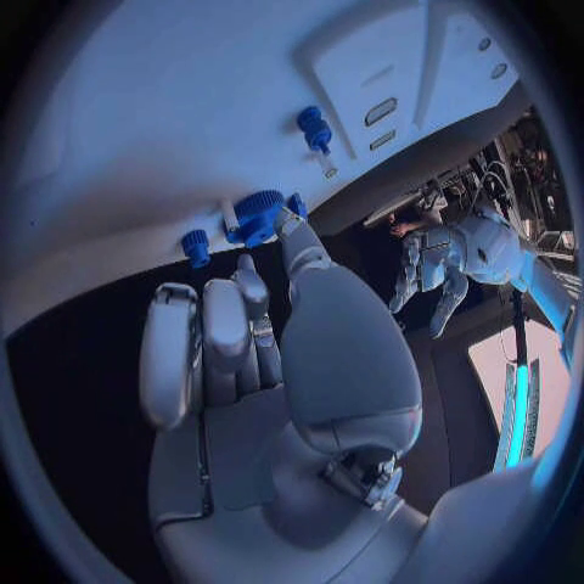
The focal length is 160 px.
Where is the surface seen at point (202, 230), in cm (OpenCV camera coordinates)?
(-7.1, -4.0, 12.0)

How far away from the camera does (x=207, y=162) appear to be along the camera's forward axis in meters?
0.07

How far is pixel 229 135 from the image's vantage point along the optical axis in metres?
0.06

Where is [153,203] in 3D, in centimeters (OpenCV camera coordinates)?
(-7.3, -3.8, 6.6)

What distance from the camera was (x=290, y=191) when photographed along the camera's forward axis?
0.14m

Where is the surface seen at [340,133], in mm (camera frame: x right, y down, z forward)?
(36, -87, 89)

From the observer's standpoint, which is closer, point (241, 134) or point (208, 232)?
point (241, 134)

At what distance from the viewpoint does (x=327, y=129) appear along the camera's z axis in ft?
0.22

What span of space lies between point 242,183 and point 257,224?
0.109 ft

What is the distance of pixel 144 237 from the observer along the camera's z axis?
3.15 inches

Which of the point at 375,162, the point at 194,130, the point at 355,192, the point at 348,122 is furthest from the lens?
the point at 355,192

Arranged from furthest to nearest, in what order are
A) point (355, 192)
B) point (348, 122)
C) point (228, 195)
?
1. point (355, 192)
2. point (228, 195)
3. point (348, 122)

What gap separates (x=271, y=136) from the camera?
2.88 inches

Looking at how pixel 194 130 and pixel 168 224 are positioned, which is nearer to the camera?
pixel 194 130

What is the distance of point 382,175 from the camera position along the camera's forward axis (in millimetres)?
197

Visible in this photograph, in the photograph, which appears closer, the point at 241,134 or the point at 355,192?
the point at 241,134

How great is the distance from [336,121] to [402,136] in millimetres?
93

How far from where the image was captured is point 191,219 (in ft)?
0.33

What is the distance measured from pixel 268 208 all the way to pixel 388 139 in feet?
0.38

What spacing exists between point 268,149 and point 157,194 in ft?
0.21

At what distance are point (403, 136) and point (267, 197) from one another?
0.14 meters

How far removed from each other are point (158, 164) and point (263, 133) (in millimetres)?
52

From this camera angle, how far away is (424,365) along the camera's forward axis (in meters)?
1.64
